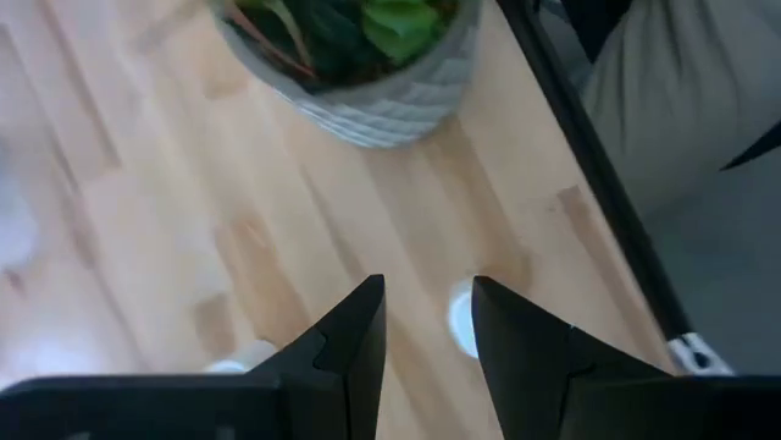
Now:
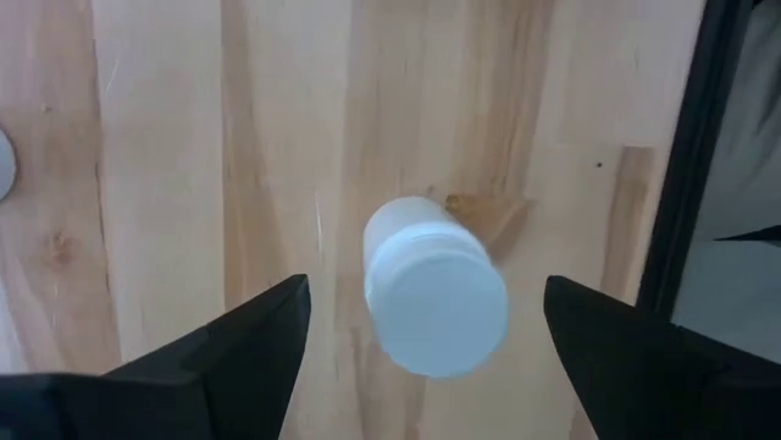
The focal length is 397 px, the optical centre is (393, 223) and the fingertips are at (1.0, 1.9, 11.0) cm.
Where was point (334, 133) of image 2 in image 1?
[407, 270]
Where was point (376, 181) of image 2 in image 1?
[438, 282]
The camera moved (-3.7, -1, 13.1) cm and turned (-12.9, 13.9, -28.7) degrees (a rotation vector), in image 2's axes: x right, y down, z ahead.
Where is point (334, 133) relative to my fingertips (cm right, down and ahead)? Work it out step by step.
Same point in image 1: (407, 270)
Lens distortion: small, but the shift is too small to rely on once the turn is undone
Depth ≈ 15.3 cm
Right of the camera = (x − centre x) × depth ÷ focal length = (334 − 393) × 15.3 ÷ 397 = -2.3 cm
Down from the camera = (y − centre y) × depth ÷ focal length = (133 − 223) × 15.3 ÷ 397 = -3.5 cm
From the fingertips = (right, down, depth) − fingertips = (-2.3, -3.5, 15.3) − (1.0, 1.9, 11.0) = (-3.3, -5.4, 4.3) cm
Would closing now pinch that exact spot? no
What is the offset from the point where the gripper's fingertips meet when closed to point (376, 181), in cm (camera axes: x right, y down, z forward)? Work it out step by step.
Same point in image 1: (438, 282)
Lens distortion: small
Corrected for the turn = (438, 282) rotated by (12.9, -13.9, 28.7) degrees = (333, 186)
Parallax in x = 333 − 376 = -43 px
Pixels from centre = 333 − 393 = -60 px
Depth = (focal length × move right − pixels from centre × move ahead) ÷ parallax = (397 × (-3.7) − (-60) × 13.1) ÷ (-43) = (-1468.9 − (-786)) ÷ (-43) = -682.9 ÷ (-43) = 15.9 cm
Right of the camera = (x − centre x) × depth ÷ focal length = (376 − 393) × 15.9 ÷ 397 = -0.7 cm
Down from the camera = (y − centre y) × depth ÷ focal length = (181 − 223) × 15.9 ÷ 397 = -1.7 cm
From the fingertips = (right, down, depth) − fingertips = (-0.7, -1.7, 15.9) − (1.0, 1.9, 11.0) = (-1.7, -3.6, 4.9) cm
Would closing now pinch that exact spot? no
